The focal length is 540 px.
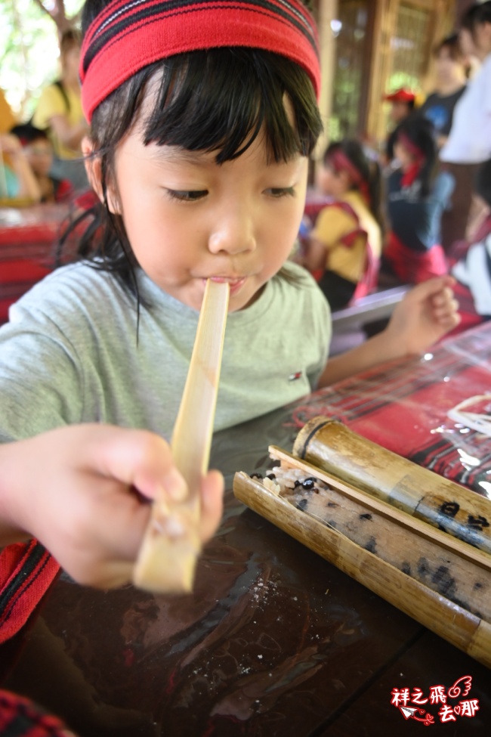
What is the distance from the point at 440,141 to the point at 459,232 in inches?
21.3

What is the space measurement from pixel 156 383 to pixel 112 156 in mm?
365

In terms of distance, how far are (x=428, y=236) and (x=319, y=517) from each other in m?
2.89

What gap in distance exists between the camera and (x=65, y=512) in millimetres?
335

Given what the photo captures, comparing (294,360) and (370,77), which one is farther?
(370,77)

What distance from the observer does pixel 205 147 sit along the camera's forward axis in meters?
0.58

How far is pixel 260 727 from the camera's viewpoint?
38cm

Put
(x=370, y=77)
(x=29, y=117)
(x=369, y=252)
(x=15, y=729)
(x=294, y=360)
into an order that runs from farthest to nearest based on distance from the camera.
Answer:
(x=370, y=77)
(x=29, y=117)
(x=369, y=252)
(x=294, y=360)
(x=15, y=729)

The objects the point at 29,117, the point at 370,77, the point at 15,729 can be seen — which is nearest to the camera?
the point at 15,729

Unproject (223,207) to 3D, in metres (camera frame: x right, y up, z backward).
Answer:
(-0.02, 0.18, -0.60)

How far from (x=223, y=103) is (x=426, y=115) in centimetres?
326

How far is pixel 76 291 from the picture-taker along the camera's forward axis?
2.70 feet

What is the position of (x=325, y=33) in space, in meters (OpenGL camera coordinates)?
(0.63, 2.63, -4.22)

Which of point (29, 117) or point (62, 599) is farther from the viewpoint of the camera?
point (29, 117)

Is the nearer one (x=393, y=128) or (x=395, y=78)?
(x=393, y=128)

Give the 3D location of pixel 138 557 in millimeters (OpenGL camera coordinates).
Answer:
(-57, -100, -284)

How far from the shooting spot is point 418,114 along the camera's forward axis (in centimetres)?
338

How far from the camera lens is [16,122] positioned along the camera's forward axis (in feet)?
10.6

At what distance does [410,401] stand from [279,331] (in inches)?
12.1

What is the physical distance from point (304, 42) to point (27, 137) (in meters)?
3.01

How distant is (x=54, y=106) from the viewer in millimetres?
2873

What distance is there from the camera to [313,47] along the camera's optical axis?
0.72 metres

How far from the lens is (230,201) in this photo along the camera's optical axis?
23.6 inches
